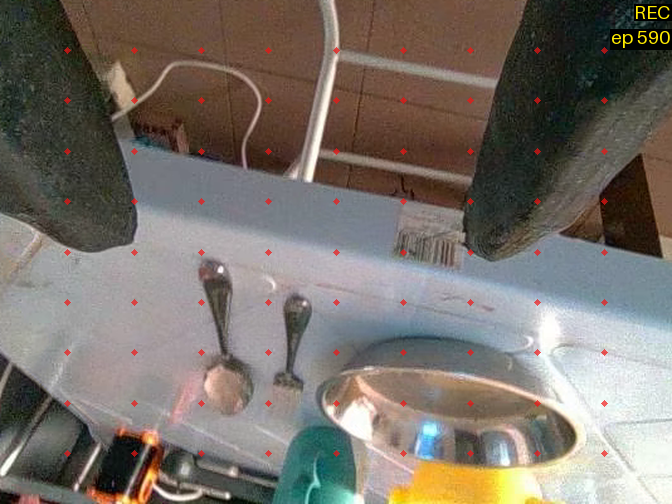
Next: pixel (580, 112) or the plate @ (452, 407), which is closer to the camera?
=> pixel (580, 112)
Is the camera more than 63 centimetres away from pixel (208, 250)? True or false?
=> false
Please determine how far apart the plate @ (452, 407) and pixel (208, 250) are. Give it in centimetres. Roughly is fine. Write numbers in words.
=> twenty centimetres
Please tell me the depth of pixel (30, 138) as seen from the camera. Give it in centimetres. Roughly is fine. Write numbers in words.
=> seven centimetres
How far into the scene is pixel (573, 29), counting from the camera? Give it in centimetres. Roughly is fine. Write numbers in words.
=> six centimetres
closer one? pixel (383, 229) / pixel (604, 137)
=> pixel (604, 137)
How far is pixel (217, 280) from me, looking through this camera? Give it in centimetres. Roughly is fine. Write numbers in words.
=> twenty-nine centimetres
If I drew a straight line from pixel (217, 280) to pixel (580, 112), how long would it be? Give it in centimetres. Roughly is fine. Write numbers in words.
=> twenty-five centimetres
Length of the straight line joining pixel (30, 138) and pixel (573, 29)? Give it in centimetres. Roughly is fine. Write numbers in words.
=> seven centimetres
